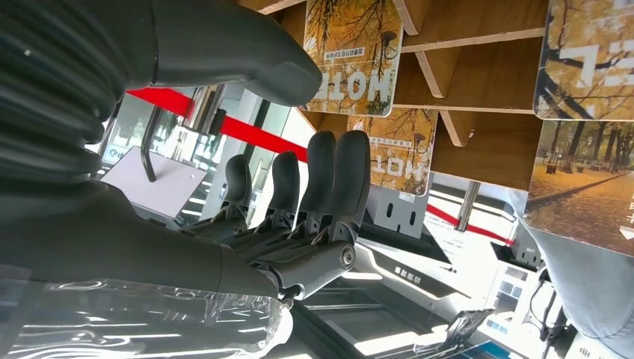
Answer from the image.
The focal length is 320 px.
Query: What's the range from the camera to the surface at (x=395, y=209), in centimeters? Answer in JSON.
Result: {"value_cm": 114.3}
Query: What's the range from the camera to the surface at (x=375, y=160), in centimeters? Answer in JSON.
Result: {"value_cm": 15.5}
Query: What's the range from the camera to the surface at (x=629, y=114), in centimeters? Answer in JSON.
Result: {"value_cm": 5.8}
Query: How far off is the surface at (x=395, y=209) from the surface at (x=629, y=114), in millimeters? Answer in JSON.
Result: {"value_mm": 1114}
